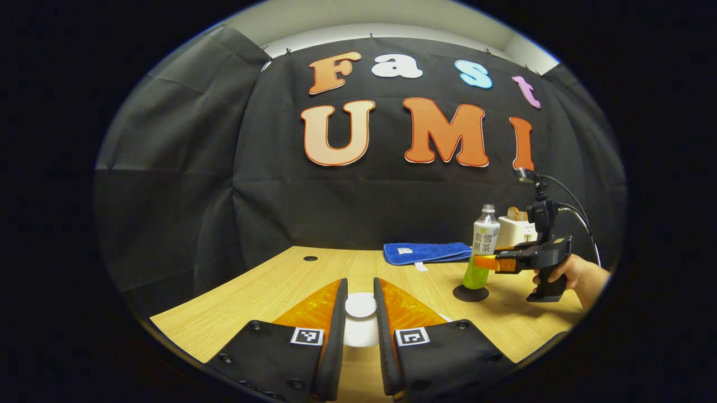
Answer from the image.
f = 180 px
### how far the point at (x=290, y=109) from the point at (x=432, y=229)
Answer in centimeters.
Approximately 87.5 cm.

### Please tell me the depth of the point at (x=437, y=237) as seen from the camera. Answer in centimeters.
Roughly 68.7 cm from the viewpoint.

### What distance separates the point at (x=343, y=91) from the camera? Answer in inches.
Looks like 25.5 in.

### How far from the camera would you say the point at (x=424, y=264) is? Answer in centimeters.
57.7 cm or so.

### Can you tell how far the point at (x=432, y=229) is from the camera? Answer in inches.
I'd estimate 27.0 in.

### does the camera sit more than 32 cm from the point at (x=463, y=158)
Yes

